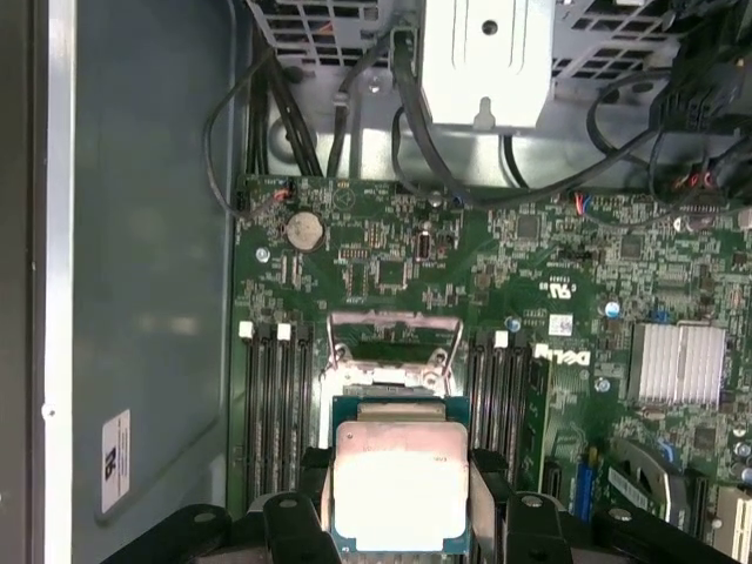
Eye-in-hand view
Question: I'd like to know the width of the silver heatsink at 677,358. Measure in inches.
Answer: 1.9 inches

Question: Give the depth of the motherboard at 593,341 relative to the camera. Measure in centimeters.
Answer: 26.3 centimeters

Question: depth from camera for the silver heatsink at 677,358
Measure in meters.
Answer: 0.253 meters

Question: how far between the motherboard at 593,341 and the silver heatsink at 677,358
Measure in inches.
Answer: 1.7 inches

